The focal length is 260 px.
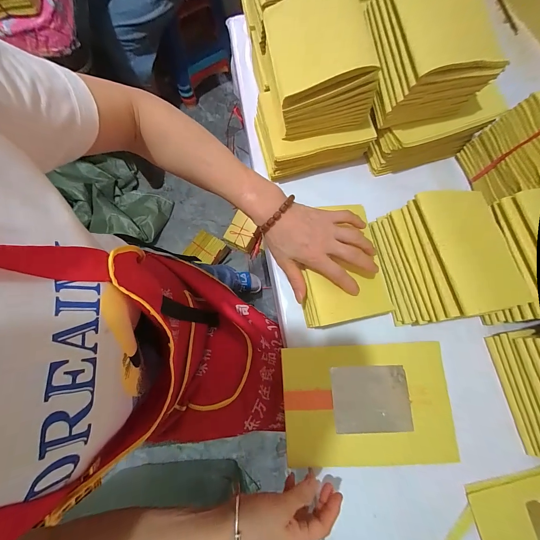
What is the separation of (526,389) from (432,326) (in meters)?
0.133

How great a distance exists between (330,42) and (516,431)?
64.4cm

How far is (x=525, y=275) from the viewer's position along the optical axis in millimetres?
344

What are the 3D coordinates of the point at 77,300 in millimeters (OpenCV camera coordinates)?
(-137, 22, 181)

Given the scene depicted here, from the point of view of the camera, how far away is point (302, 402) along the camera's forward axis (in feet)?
1.228

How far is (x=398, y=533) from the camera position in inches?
14.39

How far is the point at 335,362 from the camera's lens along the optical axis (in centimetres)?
38.5

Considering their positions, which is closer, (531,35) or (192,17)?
(531,35)

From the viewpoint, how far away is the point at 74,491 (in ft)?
0.588

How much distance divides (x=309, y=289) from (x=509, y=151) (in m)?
0.346

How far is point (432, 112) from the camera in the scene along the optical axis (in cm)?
39.0

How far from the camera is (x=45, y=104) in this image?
7.58 inches

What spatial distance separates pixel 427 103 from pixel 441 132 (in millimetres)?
62

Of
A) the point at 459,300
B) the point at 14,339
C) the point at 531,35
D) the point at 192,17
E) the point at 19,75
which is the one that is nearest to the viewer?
the point at 14,339

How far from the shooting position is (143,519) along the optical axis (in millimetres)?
285

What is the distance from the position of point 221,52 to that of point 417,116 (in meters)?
1.488

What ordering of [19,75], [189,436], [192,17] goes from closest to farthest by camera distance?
[19,75], [189,436], [192,17]

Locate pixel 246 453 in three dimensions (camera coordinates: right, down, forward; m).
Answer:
(-0.107, 0.819, 1.149)

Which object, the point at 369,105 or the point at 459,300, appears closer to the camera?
the point at 459,300

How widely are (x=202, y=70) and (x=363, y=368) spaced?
5.585ft

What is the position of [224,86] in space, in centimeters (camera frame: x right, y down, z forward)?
(-28.0, -109.7, 158.6)

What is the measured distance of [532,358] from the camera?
0.366m

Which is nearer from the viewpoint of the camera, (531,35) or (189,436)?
(189,436)
